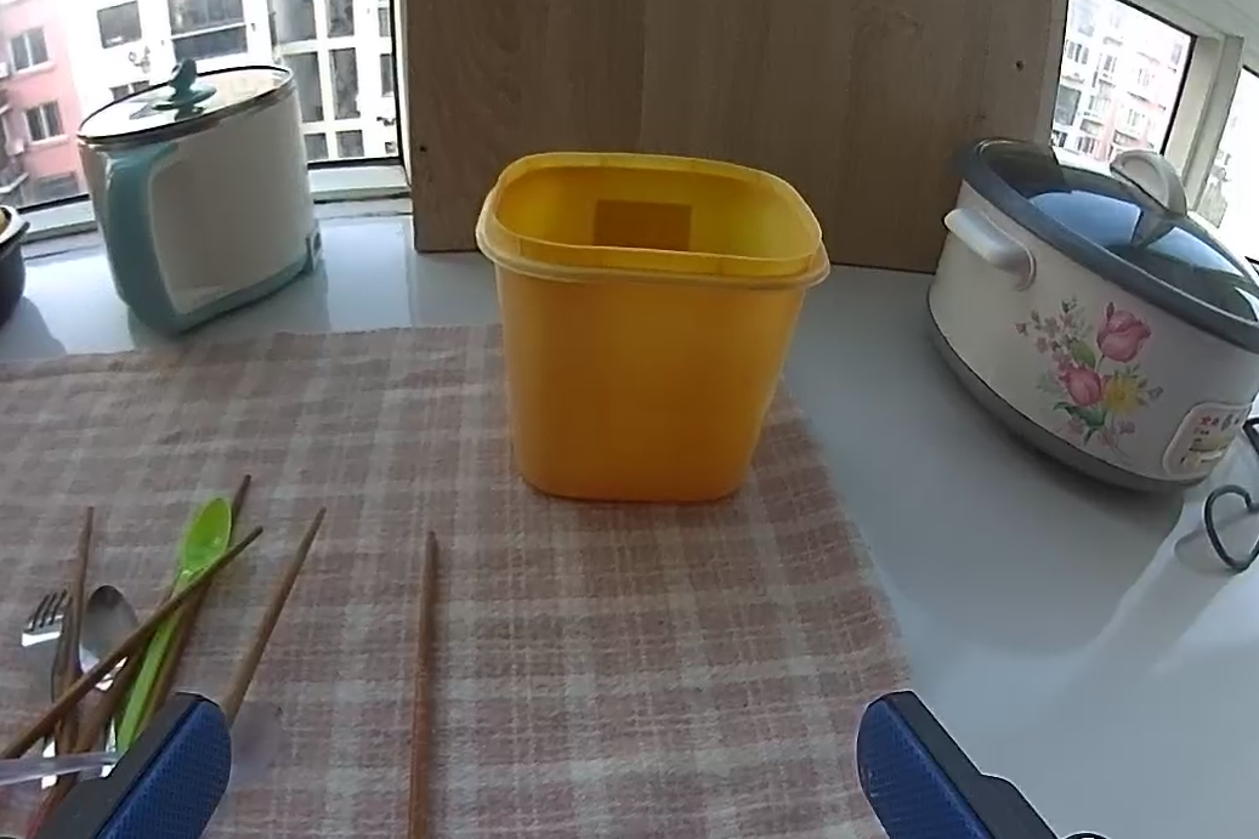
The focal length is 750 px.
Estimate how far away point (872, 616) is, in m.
0.316
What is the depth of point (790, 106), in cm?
50.0
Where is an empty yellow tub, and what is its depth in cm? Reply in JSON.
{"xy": [645, 329], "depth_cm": 28.7}
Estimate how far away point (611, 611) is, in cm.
32.3
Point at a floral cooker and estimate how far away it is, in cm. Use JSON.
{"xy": [1105, 329], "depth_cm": 31.9}
